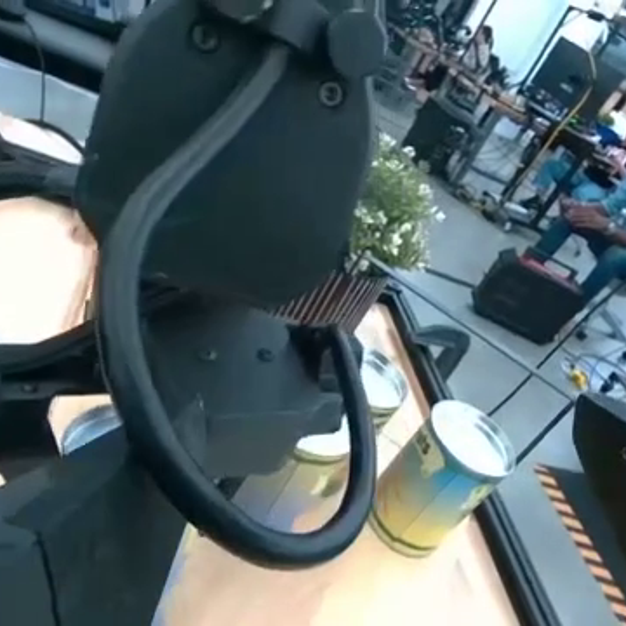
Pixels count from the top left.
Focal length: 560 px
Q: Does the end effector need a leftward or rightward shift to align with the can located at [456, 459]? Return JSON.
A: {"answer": "right"}
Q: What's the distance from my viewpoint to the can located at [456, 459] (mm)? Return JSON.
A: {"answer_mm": 366}
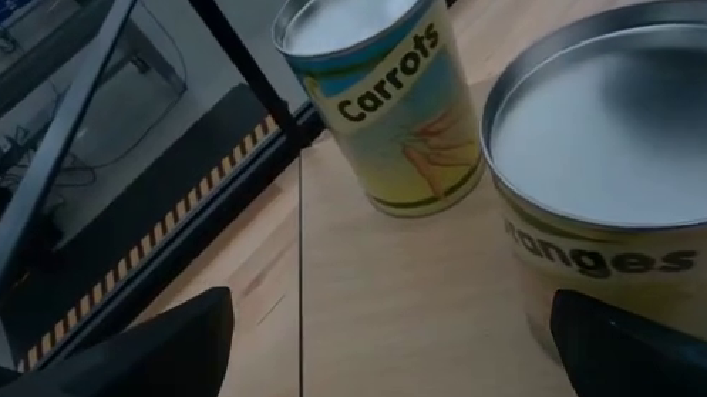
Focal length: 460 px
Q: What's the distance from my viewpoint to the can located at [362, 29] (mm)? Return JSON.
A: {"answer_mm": 173}
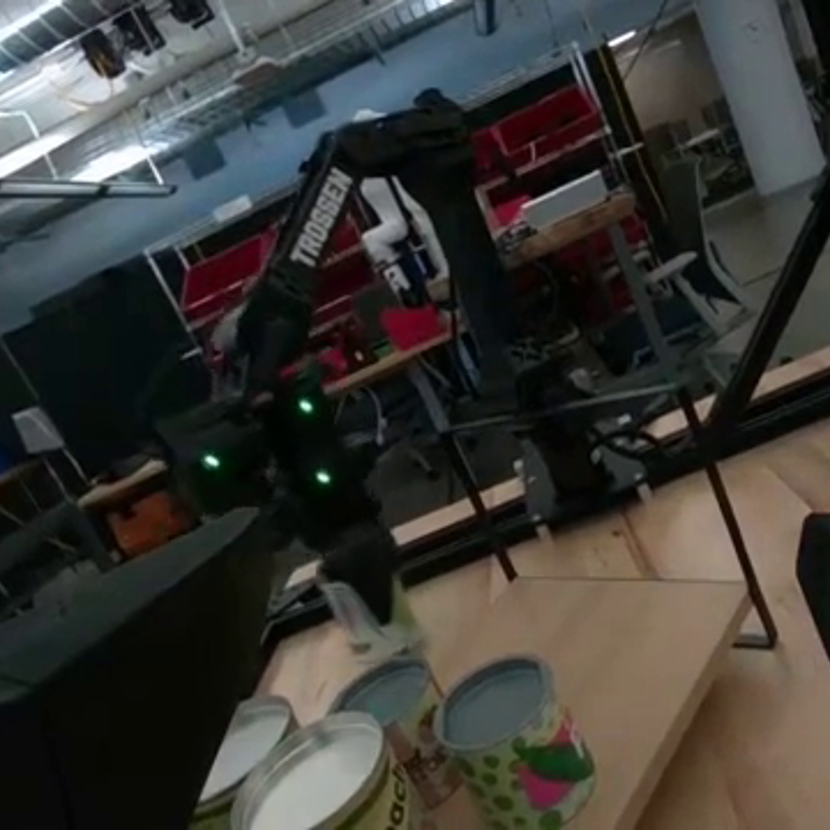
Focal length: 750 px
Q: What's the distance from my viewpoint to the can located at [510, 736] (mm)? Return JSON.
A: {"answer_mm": 349}
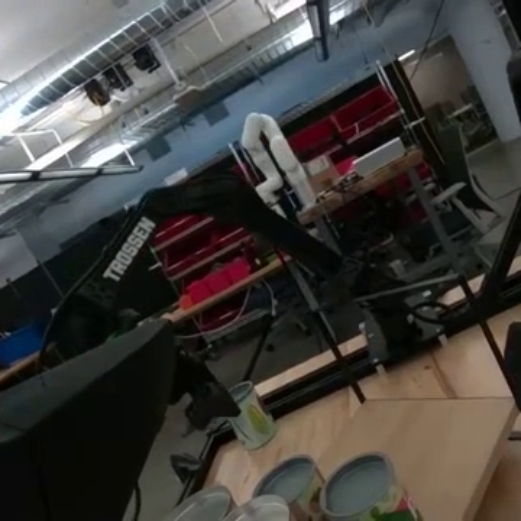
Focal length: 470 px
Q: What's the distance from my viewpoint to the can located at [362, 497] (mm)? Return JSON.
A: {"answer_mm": 361}
